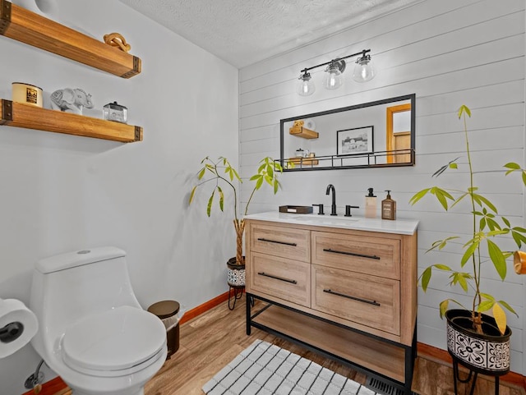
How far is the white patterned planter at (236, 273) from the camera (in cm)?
246.7
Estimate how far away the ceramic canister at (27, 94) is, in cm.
132.0
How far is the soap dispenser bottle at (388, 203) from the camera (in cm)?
188.6
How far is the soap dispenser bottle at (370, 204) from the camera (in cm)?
197.7
